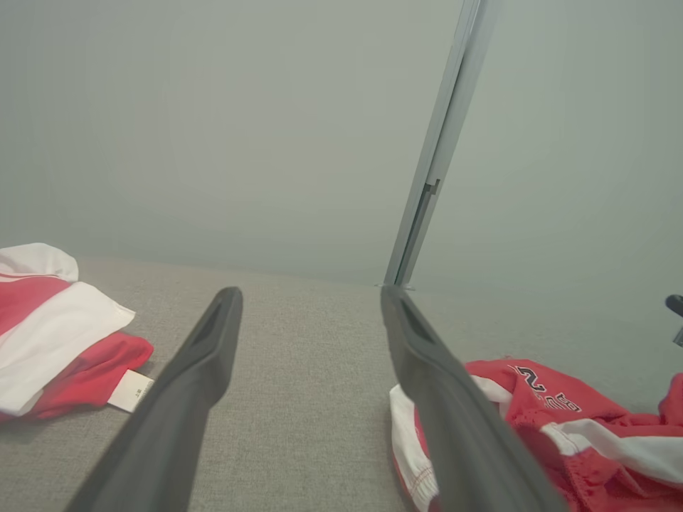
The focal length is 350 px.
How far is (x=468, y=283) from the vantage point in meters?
0.922

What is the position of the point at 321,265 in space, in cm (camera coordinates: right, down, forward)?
(-4.5, 2.2, 81.3)

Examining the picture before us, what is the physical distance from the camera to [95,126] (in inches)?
23.91

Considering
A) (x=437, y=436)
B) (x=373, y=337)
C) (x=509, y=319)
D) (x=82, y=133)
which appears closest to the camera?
(x=437, y=436)

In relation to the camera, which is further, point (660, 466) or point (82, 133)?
point (82, 133)

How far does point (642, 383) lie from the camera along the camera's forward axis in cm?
41.1

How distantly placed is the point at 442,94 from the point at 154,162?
0.579 meters

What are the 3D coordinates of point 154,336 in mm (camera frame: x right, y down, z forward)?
(-171, 73, 307)

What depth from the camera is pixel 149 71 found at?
0.595m

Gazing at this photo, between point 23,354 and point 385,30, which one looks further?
point 385,30

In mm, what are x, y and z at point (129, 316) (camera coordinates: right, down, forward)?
(-180, 51, 283)

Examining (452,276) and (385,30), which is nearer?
(385,30)

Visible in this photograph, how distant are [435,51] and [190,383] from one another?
2.529ft

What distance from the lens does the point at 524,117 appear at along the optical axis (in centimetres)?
77.0

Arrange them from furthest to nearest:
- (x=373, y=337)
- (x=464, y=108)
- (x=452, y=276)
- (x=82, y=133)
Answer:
(x=452, y=276) → (x=464, y=108) → (x=82, y=133) → (x=373, y=337)

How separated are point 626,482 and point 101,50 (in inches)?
33.67

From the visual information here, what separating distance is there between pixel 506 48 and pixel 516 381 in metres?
0.685

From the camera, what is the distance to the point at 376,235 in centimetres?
81.0

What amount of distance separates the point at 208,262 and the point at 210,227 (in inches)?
3.07

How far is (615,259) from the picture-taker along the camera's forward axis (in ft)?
3.153

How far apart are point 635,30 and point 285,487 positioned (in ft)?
3.343

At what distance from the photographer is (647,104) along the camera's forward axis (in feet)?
2.618

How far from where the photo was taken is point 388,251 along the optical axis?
0.834 meters
